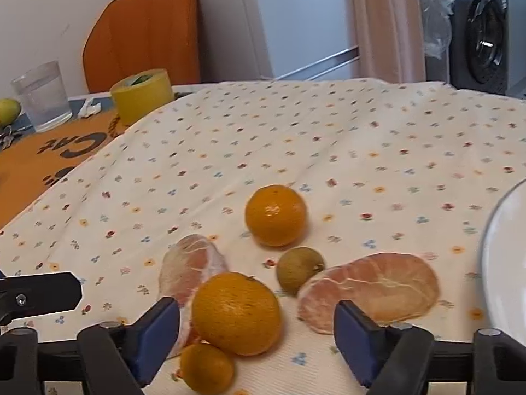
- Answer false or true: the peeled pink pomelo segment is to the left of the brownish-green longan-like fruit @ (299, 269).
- True
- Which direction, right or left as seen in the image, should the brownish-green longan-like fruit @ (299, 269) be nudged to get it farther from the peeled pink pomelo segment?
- Right
